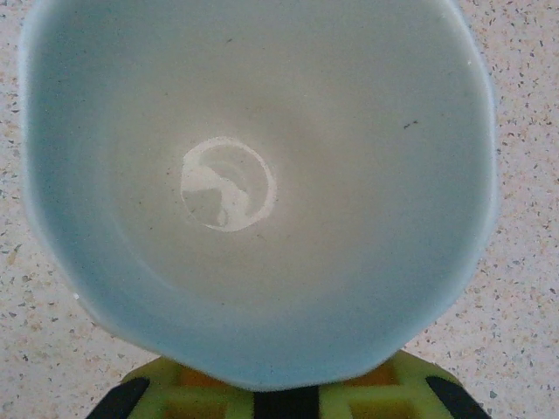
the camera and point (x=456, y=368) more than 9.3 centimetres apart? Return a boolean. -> True
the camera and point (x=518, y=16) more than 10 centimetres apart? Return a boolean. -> True
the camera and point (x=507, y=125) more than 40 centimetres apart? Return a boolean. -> False
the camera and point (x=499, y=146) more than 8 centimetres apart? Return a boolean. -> True
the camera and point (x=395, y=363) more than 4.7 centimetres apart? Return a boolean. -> True
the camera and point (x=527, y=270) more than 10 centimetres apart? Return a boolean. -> True
